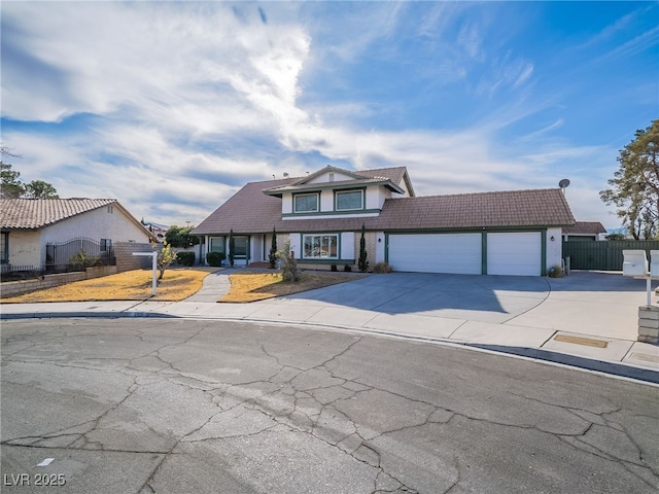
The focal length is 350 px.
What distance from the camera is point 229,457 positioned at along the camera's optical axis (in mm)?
3344

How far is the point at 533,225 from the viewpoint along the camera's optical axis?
58.4ft

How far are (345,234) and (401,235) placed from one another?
362 centimetres

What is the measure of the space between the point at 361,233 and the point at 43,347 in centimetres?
1673

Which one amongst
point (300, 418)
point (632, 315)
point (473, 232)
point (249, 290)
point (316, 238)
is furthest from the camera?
point (316, 238)

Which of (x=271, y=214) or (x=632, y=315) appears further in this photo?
(x=271, y=214)

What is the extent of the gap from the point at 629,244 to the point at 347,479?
2723 centimetres

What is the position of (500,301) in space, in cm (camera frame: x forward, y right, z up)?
(1148, 569, -179)

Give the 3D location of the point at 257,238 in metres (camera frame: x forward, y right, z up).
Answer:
(26.47, -5.48, 0.67)

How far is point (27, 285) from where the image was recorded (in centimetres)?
1591

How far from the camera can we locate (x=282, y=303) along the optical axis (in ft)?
40.9

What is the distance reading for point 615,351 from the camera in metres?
6.40

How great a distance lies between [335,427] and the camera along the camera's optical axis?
12.8ft

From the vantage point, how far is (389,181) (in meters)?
22.3

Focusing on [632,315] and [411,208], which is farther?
[411,208]

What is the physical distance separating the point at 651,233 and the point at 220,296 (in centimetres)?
4181

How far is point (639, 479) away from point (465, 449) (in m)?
1.43

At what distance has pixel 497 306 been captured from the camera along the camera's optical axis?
422 inches

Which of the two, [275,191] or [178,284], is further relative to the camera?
[275,191]

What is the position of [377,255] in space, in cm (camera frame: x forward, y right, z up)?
(2177, 302, -55)

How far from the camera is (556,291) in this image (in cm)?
1309

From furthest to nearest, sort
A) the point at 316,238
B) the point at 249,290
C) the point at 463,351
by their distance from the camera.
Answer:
the point at 316,238
the point at 249,290
the point at 463,351

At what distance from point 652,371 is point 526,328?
8.82ft
